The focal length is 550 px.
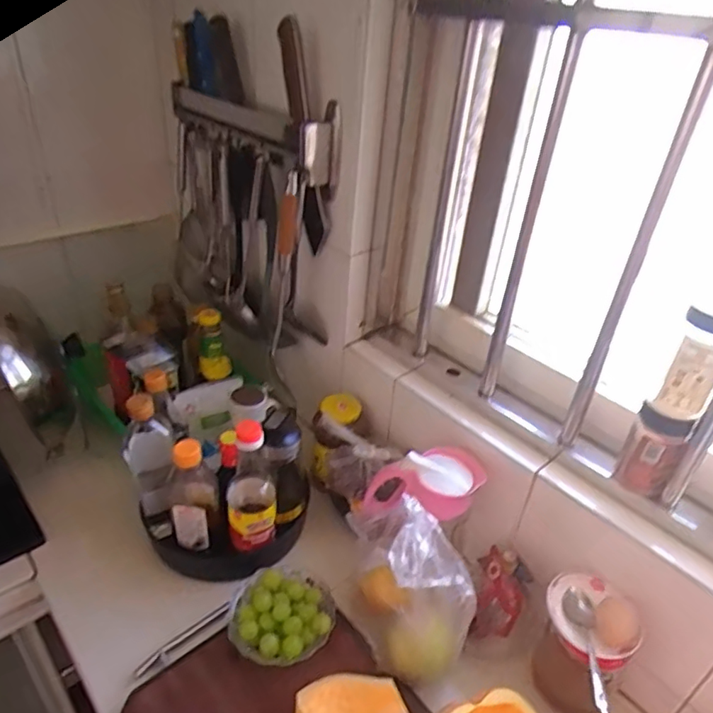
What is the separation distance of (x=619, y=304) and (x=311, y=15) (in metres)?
0.52

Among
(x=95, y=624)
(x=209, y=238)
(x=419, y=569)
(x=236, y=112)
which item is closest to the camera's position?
(x=419, y=569)

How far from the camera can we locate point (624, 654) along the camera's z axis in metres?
0.60

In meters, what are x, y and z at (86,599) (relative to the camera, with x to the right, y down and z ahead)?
(-0.556, 0.499, 1.132)

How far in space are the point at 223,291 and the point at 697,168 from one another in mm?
775

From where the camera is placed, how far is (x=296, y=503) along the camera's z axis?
86.4 centimetres

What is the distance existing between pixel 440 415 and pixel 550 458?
0.17m

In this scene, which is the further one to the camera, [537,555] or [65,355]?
[65,355]

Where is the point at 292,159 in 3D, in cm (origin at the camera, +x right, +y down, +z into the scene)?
(-10.1, -30.9, 86.6)

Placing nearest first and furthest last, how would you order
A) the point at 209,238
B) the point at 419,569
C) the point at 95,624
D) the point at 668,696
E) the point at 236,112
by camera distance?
the point at 419,569 → the point at 668,696 → the point at 236,112 → the point at 209,238 → the point at 95,624

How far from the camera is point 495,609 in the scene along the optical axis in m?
0.74

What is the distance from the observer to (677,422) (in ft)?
1.94

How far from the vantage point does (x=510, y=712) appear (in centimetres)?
60.2

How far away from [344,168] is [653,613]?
70.3 centimetres

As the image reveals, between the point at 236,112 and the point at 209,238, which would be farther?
the point at 209,238

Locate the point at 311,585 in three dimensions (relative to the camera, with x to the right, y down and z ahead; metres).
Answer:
(-0.061, 0.310, 0.745)

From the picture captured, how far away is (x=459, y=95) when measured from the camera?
66.5 centimetres

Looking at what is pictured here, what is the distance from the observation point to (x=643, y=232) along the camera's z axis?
21.95 inches

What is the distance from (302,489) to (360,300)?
0.32m

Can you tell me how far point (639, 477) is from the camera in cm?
63.4

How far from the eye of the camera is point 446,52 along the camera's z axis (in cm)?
73.0

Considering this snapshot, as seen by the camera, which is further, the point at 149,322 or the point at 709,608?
the point at 149,322

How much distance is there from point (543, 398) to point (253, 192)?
55.0 cm
